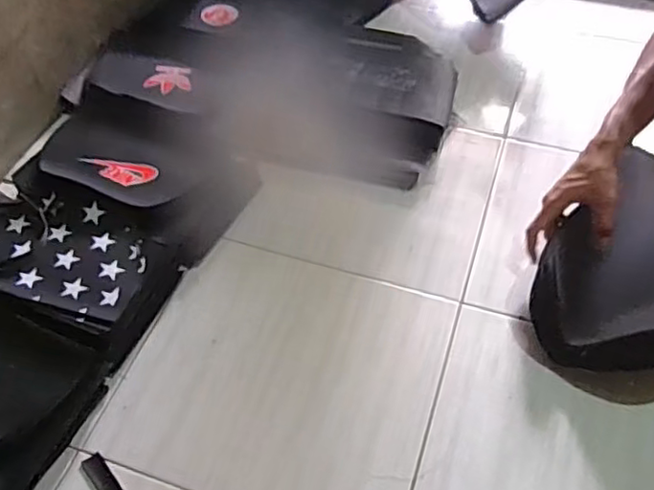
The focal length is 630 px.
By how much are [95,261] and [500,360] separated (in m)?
0.582

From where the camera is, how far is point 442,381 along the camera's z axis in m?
0.837

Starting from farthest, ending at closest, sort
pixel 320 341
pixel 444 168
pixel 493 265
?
pixel 444 168
pixel 493 265
pixel 320 341

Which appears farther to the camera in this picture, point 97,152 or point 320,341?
point 97,152

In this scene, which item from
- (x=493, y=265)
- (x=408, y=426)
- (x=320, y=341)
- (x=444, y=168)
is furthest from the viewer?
(x=444, y=168)

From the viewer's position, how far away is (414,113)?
1132 mm

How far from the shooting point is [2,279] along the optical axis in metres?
0.841

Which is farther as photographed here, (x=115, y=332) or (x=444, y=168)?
(x=444, y=168)

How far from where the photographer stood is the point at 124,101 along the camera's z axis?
108.1 cm

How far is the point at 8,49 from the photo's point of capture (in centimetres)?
101.1

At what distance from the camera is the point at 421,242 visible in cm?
100.2

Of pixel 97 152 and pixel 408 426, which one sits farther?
pixel 97 152

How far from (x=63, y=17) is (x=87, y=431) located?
0.747 metres

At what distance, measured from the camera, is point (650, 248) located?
0.934m

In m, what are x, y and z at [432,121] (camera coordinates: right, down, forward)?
(0.171, -0.201, 1.123)

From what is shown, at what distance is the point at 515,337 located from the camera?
0.888m

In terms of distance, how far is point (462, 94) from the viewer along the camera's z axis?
124.0 centimetres

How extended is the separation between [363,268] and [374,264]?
20 millimetres

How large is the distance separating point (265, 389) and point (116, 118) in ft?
1.801

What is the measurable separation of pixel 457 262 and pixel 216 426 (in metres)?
0.447

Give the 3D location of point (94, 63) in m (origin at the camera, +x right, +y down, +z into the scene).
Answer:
(-0.453, -0.344, 1.229)

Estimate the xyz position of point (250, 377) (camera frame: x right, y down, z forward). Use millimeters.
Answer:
(-104, 179, 819)

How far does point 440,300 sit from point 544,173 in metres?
0.341
